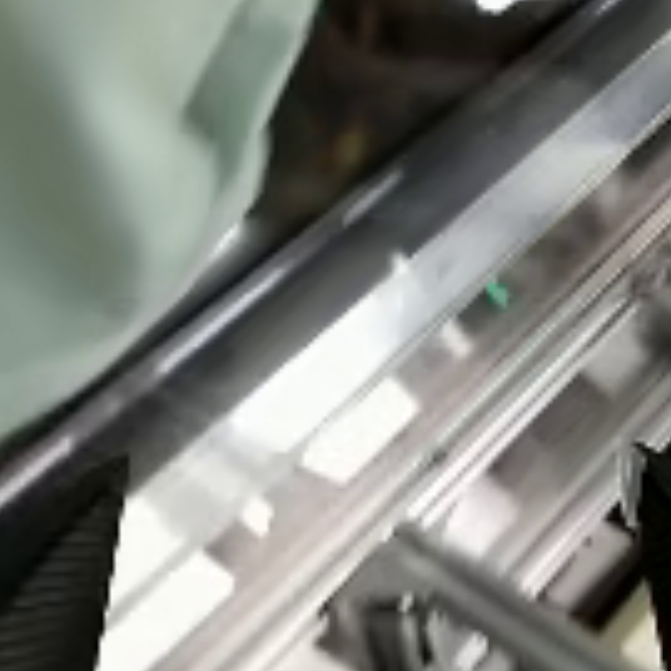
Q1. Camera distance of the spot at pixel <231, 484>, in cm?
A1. about 39.9 centimeters

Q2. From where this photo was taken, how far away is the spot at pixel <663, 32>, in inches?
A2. about 19.4 inches

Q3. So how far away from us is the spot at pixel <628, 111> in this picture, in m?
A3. about 0.493 meters

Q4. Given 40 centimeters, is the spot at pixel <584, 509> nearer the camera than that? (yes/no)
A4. no

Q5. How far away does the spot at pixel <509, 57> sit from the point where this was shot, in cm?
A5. about 44.1 centimeters

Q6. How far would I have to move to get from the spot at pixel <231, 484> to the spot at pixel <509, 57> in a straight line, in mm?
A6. about 187 millimeters

